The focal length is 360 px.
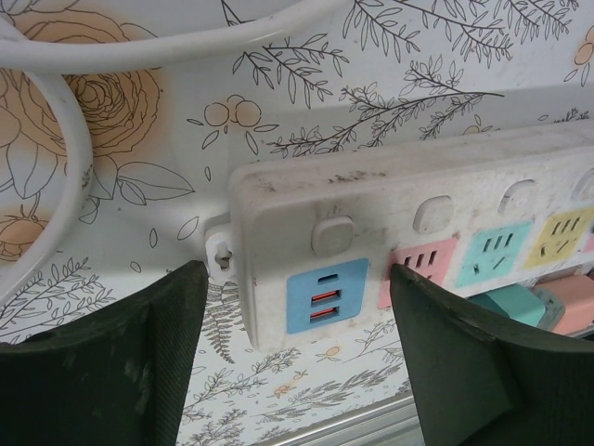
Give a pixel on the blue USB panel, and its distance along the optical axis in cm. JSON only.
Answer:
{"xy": [328, 293], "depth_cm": 14.8}

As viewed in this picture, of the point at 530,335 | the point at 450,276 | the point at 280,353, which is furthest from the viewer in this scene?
the point at 280,353

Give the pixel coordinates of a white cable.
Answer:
(77,172)

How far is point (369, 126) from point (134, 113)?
8.5 centimetres

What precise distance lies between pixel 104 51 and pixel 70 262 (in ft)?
0.263

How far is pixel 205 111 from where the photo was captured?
0.390ft

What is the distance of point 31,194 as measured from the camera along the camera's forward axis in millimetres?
115

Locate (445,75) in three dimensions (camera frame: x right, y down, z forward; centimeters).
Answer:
(5.9, -5.8, 14.1)

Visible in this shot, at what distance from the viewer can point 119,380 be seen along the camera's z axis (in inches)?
3.03

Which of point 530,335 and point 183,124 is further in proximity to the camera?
point 183,124

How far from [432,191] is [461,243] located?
0.124 feet

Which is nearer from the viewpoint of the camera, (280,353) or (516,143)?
(516,143)

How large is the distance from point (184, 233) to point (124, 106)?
5.2cm

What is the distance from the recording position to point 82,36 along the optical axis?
9.6 cm

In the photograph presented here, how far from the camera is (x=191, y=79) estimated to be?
0.112 m

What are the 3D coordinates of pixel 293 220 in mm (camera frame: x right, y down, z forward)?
(0, -1, 117)

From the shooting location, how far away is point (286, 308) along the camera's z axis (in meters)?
0.141

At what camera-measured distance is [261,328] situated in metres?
0.142

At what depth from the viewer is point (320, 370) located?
0.770 ft
